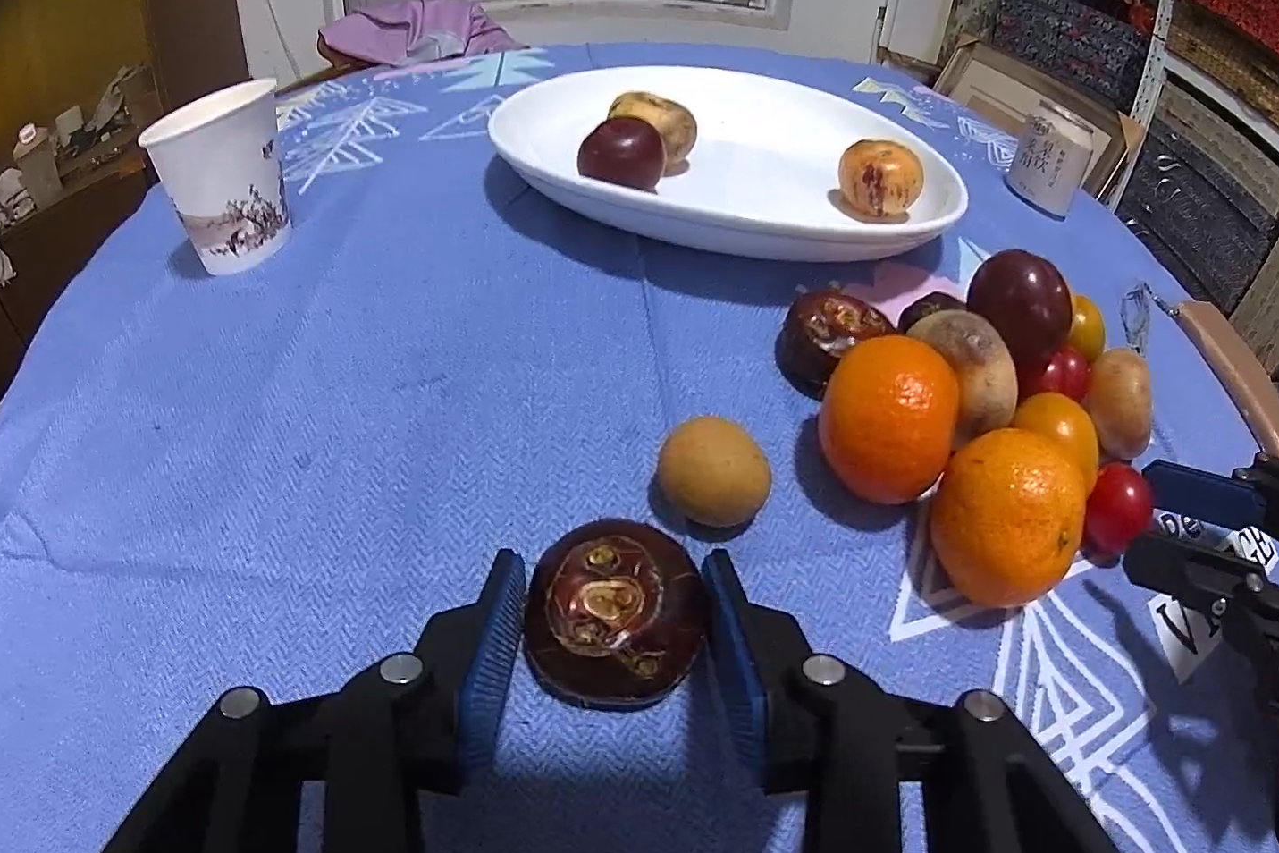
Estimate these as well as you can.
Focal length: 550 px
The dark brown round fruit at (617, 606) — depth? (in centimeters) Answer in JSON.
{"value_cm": 10.4}
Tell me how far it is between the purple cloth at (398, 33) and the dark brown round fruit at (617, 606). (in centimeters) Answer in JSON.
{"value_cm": 114.1}
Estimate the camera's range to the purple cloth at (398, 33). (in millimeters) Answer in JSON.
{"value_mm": 800}
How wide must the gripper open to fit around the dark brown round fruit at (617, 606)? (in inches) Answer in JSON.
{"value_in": 1.5}
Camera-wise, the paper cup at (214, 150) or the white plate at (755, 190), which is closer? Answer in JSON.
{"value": "paper cup"}
